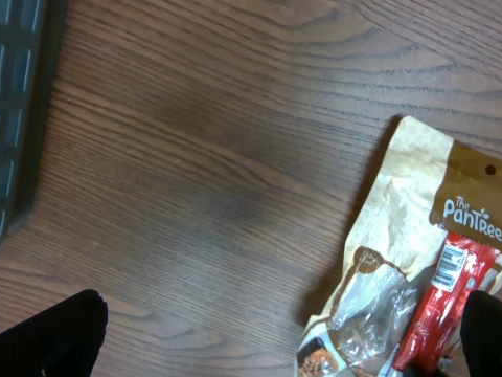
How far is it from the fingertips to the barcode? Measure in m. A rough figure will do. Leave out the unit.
0.20
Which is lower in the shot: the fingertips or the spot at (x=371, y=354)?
The spot at (x=371, y=354)
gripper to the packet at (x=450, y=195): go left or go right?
right
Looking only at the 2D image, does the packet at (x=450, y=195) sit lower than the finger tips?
No
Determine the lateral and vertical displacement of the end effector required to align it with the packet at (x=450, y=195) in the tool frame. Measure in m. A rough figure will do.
0.13 to the right, 0.04 down
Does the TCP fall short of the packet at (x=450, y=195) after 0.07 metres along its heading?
Yes
